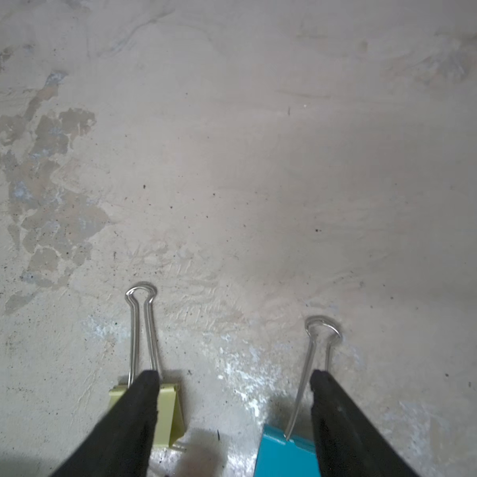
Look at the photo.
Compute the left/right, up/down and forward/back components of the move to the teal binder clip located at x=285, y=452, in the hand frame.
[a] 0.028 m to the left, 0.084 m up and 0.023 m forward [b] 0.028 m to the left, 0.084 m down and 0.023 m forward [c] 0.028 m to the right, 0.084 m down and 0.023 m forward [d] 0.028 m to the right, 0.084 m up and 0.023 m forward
c
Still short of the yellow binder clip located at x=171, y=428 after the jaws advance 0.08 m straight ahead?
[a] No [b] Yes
a
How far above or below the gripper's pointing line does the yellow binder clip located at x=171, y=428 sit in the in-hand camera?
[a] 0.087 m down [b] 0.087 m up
a
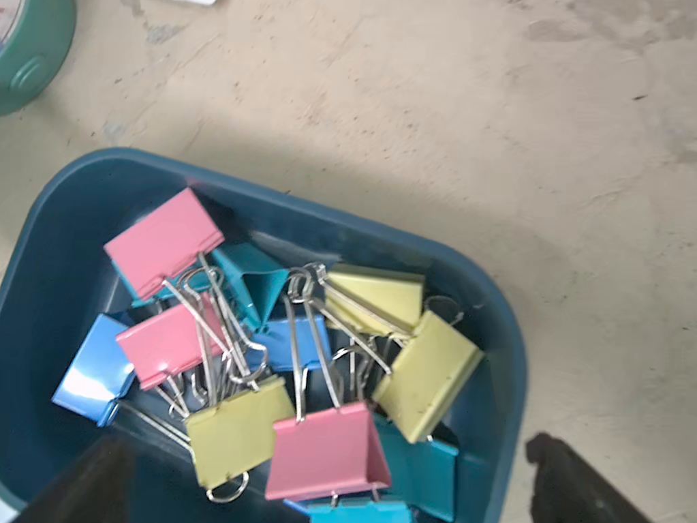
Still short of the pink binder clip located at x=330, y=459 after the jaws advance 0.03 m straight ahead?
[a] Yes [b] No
a
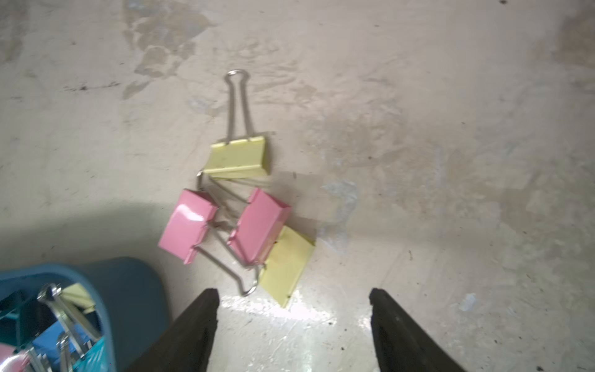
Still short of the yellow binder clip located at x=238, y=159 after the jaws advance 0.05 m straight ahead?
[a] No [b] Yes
b
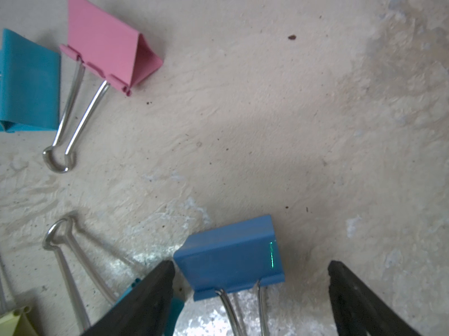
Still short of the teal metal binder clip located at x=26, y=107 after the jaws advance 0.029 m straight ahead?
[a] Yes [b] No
a
